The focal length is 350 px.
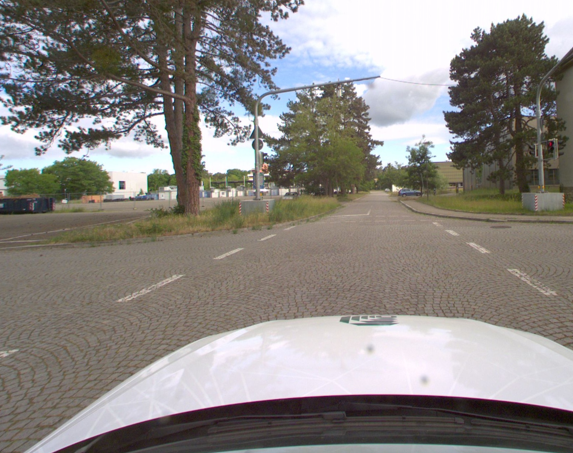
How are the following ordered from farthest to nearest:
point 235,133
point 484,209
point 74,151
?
point 235,133 > point 74,151 > point 484,209

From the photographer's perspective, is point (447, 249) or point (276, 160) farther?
point (276, 160)

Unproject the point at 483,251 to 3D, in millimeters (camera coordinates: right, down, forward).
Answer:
(4302, 584, 6993)

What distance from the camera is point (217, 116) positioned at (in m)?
23.8

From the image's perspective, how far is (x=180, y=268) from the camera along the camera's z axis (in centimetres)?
793

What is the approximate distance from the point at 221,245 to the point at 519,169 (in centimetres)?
2596

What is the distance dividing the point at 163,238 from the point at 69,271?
501 cm

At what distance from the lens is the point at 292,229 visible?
14.3 metres

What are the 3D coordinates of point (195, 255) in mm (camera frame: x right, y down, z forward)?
(-2102, 658, 9391)

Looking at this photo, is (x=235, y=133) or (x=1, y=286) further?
(x=235, y=133)

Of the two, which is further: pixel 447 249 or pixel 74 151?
pixel 74 151

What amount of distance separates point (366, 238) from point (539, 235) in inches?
194

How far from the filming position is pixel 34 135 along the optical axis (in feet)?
66.1

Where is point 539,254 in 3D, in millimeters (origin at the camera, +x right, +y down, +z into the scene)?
(5193, 636, 6359)

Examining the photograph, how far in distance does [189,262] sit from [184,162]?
10782 mm

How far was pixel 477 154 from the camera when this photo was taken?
2602 cm

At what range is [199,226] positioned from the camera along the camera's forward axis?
1479cm

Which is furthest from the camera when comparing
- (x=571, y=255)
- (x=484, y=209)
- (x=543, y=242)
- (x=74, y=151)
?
(x=74, y=151)

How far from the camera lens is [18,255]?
38.5 feet

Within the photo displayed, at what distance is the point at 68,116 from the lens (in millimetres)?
19177

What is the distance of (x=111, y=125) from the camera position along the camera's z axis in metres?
20.6

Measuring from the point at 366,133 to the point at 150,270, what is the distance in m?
54.7

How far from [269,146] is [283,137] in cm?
295
